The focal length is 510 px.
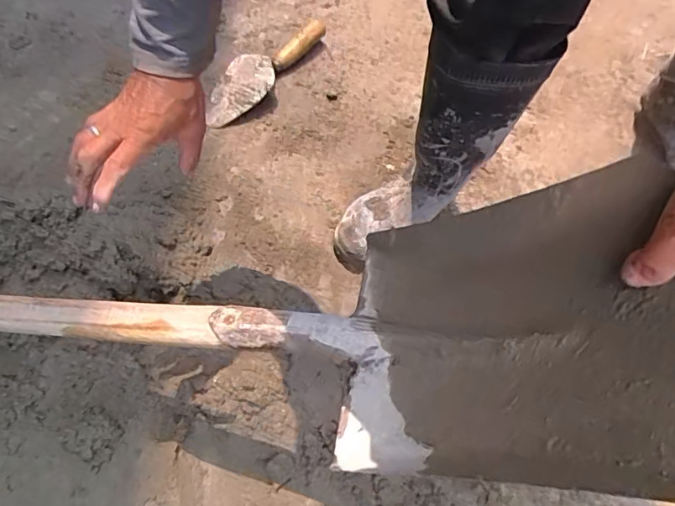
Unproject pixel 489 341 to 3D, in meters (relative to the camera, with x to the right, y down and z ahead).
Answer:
(0.120, 0.071, 0.417)

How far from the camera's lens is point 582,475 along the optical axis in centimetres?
32.8

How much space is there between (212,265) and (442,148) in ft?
1.155

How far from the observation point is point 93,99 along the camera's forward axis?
908mm

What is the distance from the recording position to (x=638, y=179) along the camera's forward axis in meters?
0.398

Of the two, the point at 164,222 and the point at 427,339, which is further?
the point at 164,222

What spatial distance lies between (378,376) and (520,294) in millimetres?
134

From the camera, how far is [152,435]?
660mm

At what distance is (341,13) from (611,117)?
57.0 cm

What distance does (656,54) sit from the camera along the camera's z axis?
1.159 metres

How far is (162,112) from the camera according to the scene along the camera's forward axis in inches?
18.09

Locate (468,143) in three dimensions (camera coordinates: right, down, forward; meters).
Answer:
(0.163, -0.137, 0.666)

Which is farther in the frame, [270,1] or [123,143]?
[270,1]

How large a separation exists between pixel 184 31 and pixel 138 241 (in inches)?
13.10

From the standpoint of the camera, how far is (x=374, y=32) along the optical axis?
1.036 meters

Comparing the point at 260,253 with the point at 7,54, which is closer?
the point at 260,253

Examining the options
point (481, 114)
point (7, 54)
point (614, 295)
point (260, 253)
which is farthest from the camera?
point (7, 54)

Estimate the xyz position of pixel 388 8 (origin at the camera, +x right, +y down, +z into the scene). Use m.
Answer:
(0.100, -0.498, 1.073)

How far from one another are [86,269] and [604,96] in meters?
1.023

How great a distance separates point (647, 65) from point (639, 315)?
0.990m

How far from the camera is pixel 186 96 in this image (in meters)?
0.470

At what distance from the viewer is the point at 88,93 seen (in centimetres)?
91.1

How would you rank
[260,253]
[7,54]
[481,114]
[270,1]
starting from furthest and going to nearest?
[270,1]
[7,54]
[260,253]
[481,114]
